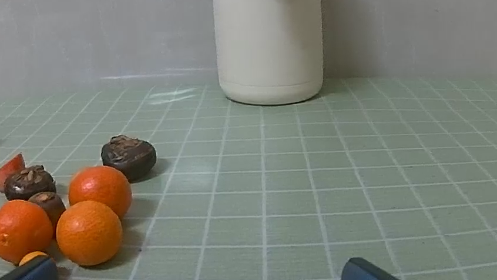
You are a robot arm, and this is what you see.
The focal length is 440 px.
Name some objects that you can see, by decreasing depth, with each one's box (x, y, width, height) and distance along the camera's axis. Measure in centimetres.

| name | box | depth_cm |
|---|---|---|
| dark brown mushroom | [101, 135, 56, 47] | 34.8 |
| dark brown mushroom | [4, 165, 52, 35] | 31.6 |
| orange fruit | [68, 166, 64, 52] | 27.7 |
| orange fruit | [56, 201, 66, 65] | 24.0 |

